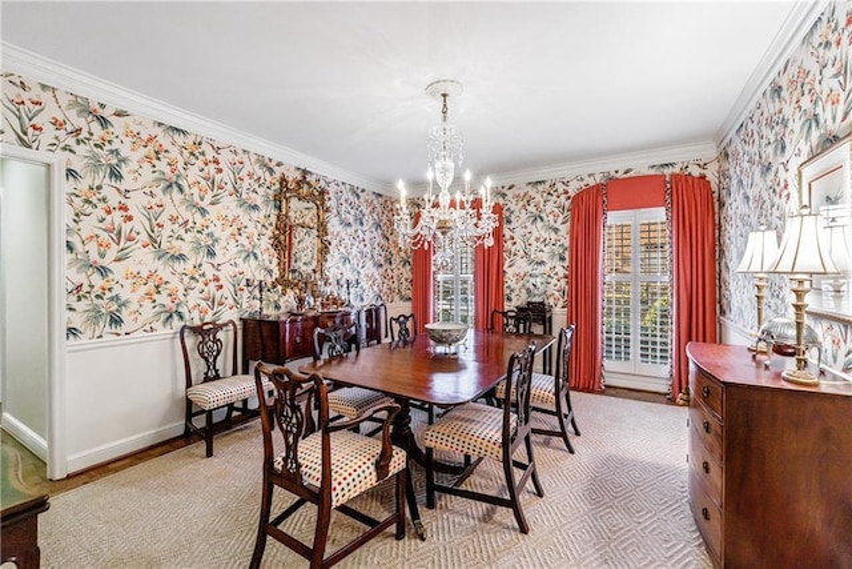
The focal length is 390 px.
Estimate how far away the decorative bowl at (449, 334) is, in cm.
277.7
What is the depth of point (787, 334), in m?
1.834
